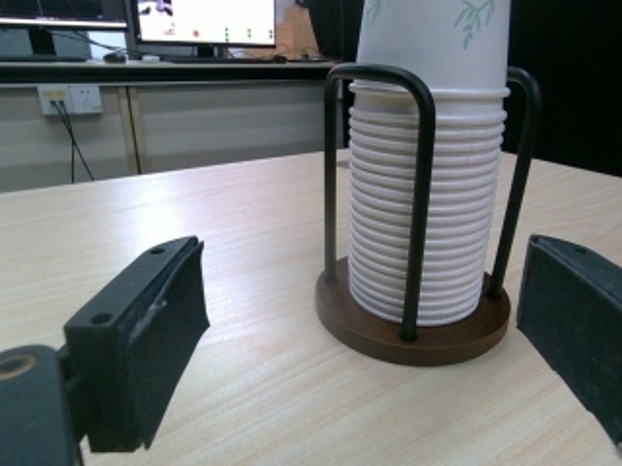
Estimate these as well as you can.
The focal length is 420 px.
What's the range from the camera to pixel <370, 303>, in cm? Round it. 22 cm
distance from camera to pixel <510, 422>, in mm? 166 mm
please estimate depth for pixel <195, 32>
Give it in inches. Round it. 68 in
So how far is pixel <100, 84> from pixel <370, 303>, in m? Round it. 1.43 m
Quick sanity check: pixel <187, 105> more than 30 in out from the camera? Yes
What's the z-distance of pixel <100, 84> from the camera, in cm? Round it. 135 cm
